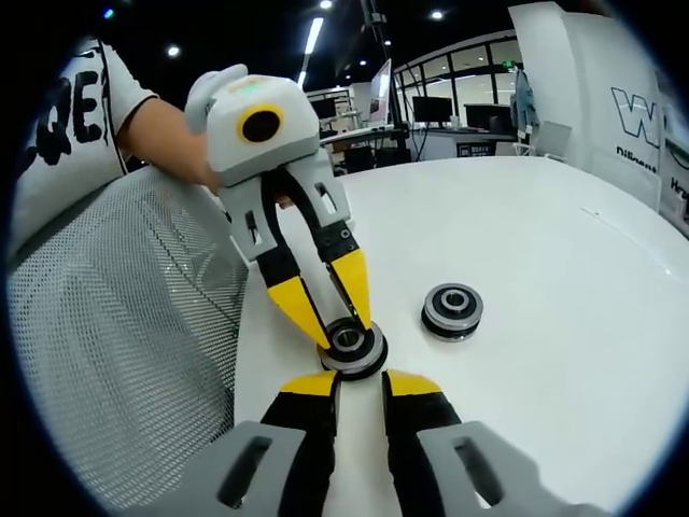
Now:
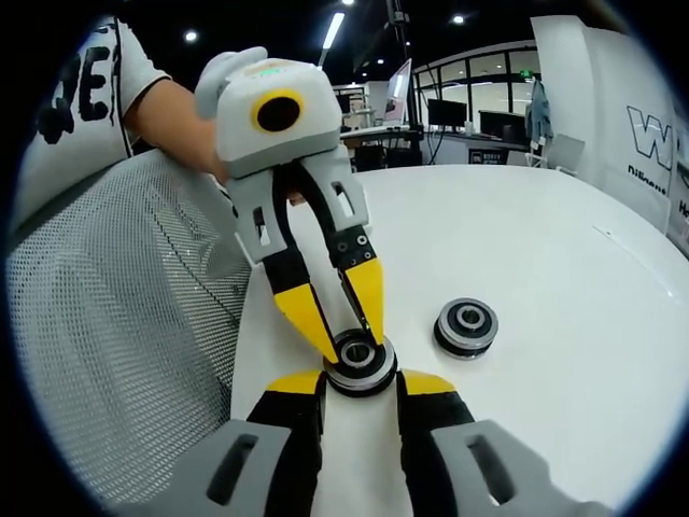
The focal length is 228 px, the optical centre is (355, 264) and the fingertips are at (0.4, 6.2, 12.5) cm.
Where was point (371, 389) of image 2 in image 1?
[362, 371]
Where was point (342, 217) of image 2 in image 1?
[326, 214]
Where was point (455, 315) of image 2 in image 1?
[440, 298]
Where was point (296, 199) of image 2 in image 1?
[285, 203]
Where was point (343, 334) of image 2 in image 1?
[335, 323]
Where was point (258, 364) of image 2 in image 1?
[260, 357]
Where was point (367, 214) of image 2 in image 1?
[349, 210]
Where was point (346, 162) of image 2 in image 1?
[326, 164]
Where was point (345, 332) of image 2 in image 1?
[336, 321]
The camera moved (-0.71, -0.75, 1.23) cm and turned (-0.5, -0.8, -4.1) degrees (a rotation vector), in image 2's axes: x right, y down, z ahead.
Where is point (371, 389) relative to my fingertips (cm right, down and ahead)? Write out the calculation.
In image 1: (362, 371)
Lens distortion: too large to triangulate
Depth by eye ~ 11.3 cm
Right of the camera ~ 0.9 cm
Down from the camera ~ 6.9 cm
Offset = (right, down, depth) - fingertips = (0.9, 6.9, 11.3) - (0.4, 6.2, 12.5) = (0.5, 0.7, -1.2) cm
Would closing now pinch that exact spot? yes
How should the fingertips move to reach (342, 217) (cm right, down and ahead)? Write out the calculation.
In image 1: (326, 214)
Lens distortion: small
Corrected for the turn = (326, 214) rotated by (0.5, 0.8, 4.1) degrees = (333, 210)
Disparity in x = 333 - 342 = -9 px, too small to triangulate
Depth by eye ~ 13.0 cm
Right of the camera = (x - centre x) * depth / focal length = (342 - 355) * 13.0 / 228 = -0.7 cm
Down from the camera = (y - centre y) * depth / focal length = (217 - 264) * 13.0 / 228 = -2.7 cm
Offset = (right, down, depth) - fingertips = (-0.7, -2.7, 13.0) - (0.4, 6.2, 12.5) = (-1.1, -8.9, 0.5) cm
Would closing now pinch that exact spot? no
